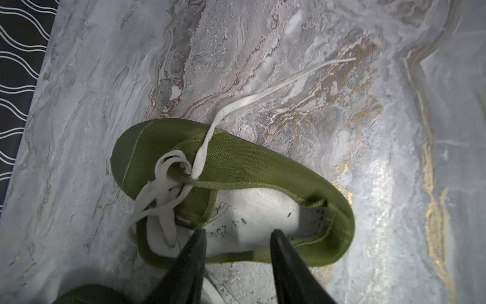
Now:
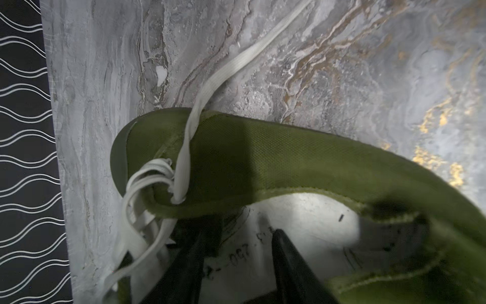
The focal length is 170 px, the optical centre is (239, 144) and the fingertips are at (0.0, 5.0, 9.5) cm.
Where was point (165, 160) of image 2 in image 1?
[183, 154]
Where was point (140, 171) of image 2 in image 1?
[169, 154]
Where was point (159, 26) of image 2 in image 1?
[183, 58]
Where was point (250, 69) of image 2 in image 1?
[246, 109]
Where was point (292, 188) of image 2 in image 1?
[266, 184]
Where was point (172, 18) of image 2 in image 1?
[195, 58]
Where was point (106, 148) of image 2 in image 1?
[96, 137]
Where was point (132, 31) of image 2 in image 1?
[157, 52]
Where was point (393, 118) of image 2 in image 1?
[324, 161]
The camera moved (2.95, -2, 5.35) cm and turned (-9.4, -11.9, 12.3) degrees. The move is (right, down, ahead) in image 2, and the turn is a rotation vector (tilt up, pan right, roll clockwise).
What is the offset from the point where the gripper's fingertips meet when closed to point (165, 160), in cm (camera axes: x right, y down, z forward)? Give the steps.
In image 1: (183, 154)
Lens distortion: small
Without the rotation = (183, 154) rotated by (9.4, 11.9, -12.3) degrees = (220, 134)
Disparity in x = 220 − 165 = 55 px
Pixels from centre = 220 − 239 = -19 px
Depth = (focal length × move right − pixels from centre × move ahead) / disparity = (170 × 2.95 − (-19) × 5.35) / 55 = (501.5 − (-101.65)) / 55 = 603.15 / 55 = 11.0 cm
Right of the camera = (x − centre x) × depth / focal length = (165 − 239) × 11.0 / 170 = -4.8 cm
Down from the camera = (y − centre y) × depth / focal length = (160 − 144) × 11.0 / 170 = 1.0 cm
From the fingertips = (right, down, depth) − fingertips = (-4.8, 1.0, 11.0) − (0.0, 5.0, 9.5) = (-4.8, -4.0, 1.5) cm
Between the fingers? no
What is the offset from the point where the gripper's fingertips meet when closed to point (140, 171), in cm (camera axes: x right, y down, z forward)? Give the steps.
In image 1: (169, 154)
Lens distortion: small
Without the rotation = (169, 154) rotated by (9.4, 11.9, -12.3) degrees = (208, 137)
Disparity in x = 208 − 140 = 68 px
Pixels from centre = 208 − 239 = -31 px
Depth = (focal length × move right − pixels from centre × move ahead) / disparity = (170 × 2.95 − (-31) × 5.35) / 68 = (501.5 − (-165.85)) / 68 = 667.35 / 68 = 9.8 cm
Right of the camera = (x − centre x) × depth / focal length = (140 − 239) × 9.8 / 170 = -5.7 cm
Down from the camera = (y − centre y) × depth / focal length = (171 − 144) × 9.8 / 170 = 1.6 cm
From the fingertips = (right, down, depth) − fingertips = (-5.7, 1.6, 9.8) − (0.0, 5.0, 9.5) = (-5.7, -3.4, 0.3) cm
Between the fingers? no
